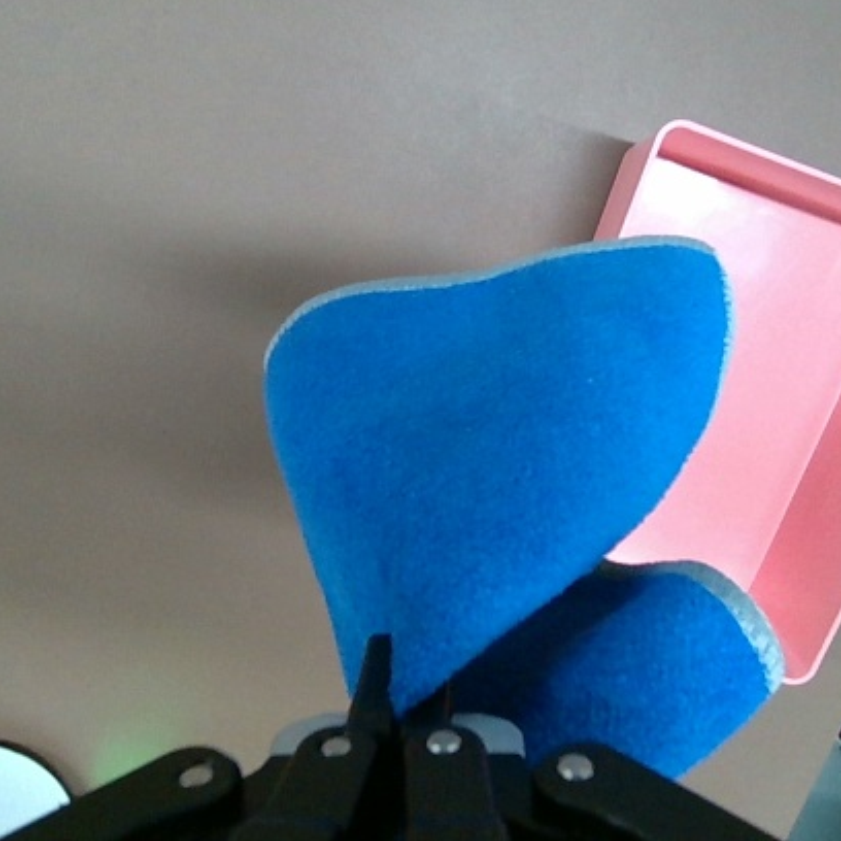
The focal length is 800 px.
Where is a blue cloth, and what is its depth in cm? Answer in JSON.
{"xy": [481, 431], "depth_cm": 16.0}
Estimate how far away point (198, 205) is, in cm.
54.5
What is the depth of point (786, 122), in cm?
55.1
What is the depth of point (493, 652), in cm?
16.3
